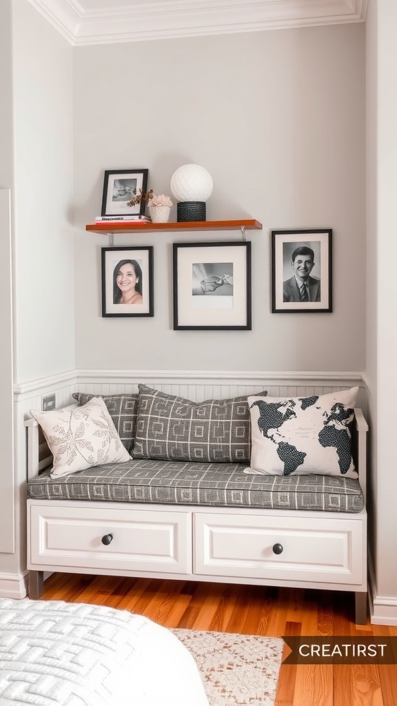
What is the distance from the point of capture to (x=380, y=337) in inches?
107

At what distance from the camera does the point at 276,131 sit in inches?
136

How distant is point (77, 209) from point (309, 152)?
4.19ft

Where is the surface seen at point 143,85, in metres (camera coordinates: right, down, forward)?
(-0.30, -1.42, 3.59)

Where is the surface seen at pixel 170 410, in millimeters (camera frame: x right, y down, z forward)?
(-140, 288, 3375)

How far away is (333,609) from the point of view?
115 inches

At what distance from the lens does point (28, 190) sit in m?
3.14

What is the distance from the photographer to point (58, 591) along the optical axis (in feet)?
10.3

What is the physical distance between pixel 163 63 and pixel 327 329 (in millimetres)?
1646

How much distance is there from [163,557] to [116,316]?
1350 millimetres

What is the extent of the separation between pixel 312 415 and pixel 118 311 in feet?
4.09

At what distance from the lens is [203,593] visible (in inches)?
122

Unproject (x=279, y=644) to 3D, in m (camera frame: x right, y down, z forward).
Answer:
(0.31, 1.11, 2.56)

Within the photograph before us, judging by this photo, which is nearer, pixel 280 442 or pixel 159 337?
pixel 280 442

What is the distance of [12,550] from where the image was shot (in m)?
3.08

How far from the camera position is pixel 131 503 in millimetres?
2973

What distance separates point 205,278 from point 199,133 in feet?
2.49

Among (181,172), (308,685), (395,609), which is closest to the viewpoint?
(308,685)

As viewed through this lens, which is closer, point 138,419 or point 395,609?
point 395,609

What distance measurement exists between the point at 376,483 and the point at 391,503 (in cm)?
10

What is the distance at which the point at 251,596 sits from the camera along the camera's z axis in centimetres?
304

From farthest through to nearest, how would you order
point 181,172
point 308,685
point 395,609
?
1. point 181,172
2. point 395,609
3. point 308,685
